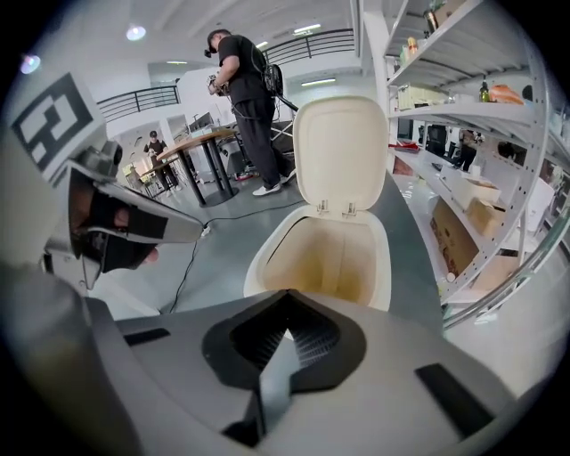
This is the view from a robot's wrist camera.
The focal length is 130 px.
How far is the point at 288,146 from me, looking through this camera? 7.3 ft
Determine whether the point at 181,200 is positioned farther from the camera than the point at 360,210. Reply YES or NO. YES
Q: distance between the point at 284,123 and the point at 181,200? 7.4 ft
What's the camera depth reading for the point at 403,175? 5.1 ft
